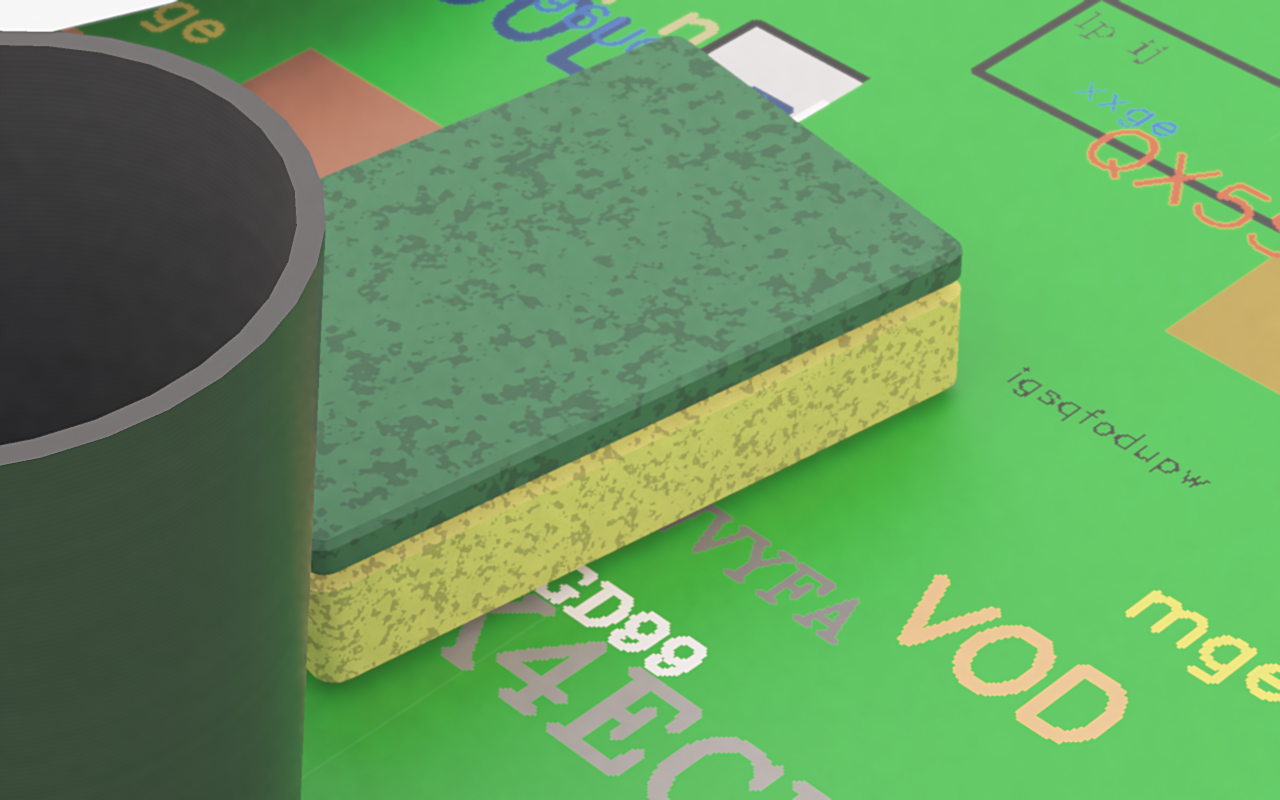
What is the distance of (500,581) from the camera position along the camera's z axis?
0.473m

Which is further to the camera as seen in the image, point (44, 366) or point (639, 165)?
point (639, 165)

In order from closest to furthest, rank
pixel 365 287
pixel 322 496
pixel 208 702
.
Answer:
pixel 208 702
pixel 322 496
pixel 365 287

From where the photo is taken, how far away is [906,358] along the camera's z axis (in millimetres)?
501

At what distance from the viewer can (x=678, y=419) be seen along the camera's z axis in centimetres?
47.9

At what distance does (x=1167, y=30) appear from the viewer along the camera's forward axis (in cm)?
58.5

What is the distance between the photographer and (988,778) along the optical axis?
452 millimetres

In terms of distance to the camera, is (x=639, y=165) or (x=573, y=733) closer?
(x=573, y=733)

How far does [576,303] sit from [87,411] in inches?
3.51

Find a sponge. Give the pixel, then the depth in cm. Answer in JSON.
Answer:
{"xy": [593, 336], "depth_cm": 48.2}

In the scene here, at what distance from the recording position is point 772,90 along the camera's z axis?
574mm

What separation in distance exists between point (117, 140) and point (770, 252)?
0.408 ft

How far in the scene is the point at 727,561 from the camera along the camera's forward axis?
0.485m

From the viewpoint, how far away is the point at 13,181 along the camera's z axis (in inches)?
15.92

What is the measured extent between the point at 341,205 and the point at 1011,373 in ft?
0.327

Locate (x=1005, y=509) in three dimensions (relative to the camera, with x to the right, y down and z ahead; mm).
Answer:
(51, 15, 492)

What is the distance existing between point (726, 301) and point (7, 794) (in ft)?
0.491

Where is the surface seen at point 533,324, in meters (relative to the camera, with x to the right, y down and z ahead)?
(-0.014, -0.010, 0.484)
